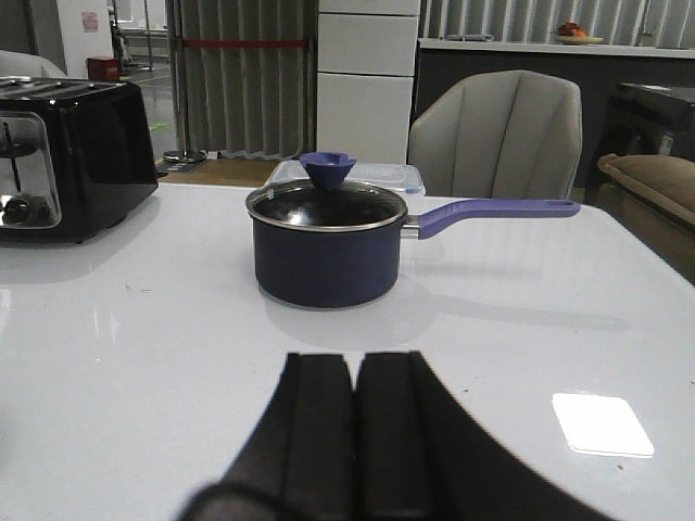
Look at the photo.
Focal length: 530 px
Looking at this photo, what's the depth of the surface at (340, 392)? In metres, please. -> ~0.098m
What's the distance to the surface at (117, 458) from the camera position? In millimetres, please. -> ~352mm
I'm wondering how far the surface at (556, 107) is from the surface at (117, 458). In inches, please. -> ~56.0in
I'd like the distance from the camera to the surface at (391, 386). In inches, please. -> ~4.1in
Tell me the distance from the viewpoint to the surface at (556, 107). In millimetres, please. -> ~1463mm
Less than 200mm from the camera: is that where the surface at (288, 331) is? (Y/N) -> N
